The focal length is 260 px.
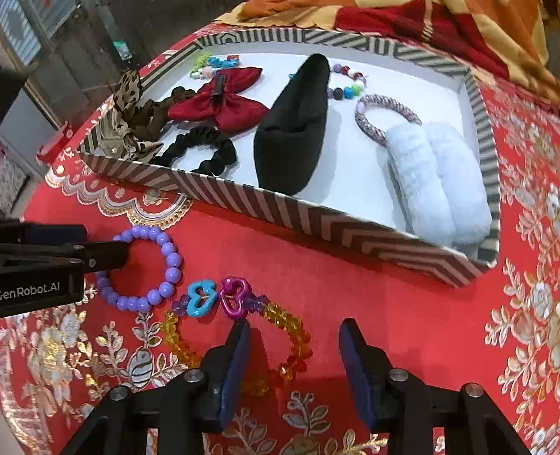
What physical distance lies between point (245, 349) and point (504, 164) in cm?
24.5

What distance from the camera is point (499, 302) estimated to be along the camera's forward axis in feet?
0.364

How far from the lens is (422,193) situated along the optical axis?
0.115 meters

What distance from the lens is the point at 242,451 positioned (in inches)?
3.75

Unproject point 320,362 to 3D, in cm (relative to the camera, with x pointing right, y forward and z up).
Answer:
(2.0, 11.4, -6.6)

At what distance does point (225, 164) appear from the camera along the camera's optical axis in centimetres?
16.8

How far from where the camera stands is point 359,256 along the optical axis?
0.453 ft

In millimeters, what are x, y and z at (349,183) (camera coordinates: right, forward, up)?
(44, 160, 28)

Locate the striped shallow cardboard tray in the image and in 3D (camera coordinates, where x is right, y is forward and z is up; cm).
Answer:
[330,222], at (2.3, 11.9, 0.2)

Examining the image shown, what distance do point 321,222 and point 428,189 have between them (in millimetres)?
57

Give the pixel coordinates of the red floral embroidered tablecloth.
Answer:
(393,298)

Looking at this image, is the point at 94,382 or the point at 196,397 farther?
the point at 94,382

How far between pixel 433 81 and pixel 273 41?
0.615ft

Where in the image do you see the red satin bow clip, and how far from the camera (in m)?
(220, 106), 0.198 m

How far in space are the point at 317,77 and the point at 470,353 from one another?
19.3cm

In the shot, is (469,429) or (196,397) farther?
(196,397)

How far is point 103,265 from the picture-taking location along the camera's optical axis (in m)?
0.134

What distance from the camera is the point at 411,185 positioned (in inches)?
4.83

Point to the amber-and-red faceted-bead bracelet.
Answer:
(292,332)

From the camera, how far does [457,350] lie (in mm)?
104
